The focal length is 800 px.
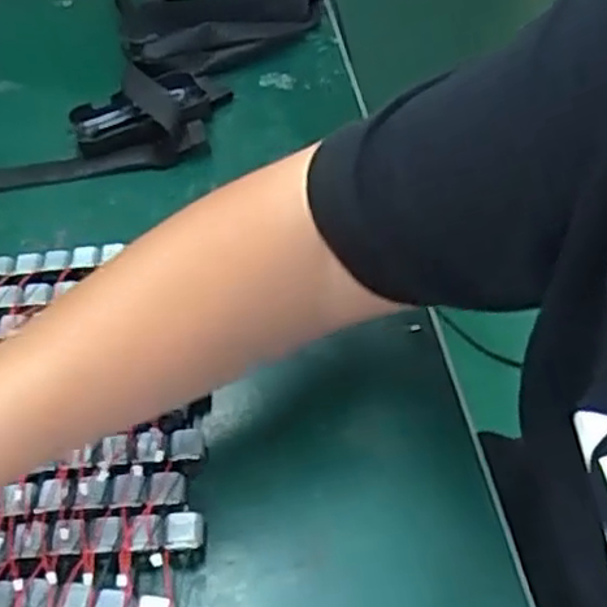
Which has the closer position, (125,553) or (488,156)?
(488,156)

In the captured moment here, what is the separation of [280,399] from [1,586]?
0.175m

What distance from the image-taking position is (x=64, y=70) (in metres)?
0.739

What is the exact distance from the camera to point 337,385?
47.6 centimetres

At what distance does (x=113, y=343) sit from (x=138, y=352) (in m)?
0.012

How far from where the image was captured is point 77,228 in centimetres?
58.5

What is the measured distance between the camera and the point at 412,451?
0.450m

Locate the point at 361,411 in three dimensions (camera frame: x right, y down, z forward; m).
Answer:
(0.033, 0.061, 0.469)

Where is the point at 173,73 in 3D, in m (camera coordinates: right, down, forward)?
(-0.110, -0.195, 0.661)

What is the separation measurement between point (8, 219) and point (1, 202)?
2.0 cm

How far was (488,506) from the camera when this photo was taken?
0.423 m

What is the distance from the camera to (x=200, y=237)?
0.376 metres

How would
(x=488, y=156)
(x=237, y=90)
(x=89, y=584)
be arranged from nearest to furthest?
1. (x=488, y=156)
2. (x=89, y=584)
3. (x=237, y=90)

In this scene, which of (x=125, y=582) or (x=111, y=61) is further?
(x=111, y=61)

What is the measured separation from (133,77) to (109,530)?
0.349m

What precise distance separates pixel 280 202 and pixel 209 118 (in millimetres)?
289

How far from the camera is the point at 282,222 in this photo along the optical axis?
0.378m

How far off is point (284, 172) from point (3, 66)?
18.00 inches

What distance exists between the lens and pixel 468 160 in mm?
345

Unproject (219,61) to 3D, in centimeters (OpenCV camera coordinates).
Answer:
(-7.4, -21.2, 68.6)

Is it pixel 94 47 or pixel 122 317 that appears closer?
pixel 122 317

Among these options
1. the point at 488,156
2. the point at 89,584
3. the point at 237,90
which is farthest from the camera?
the point at 237,90

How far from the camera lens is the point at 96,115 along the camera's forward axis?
0.633m
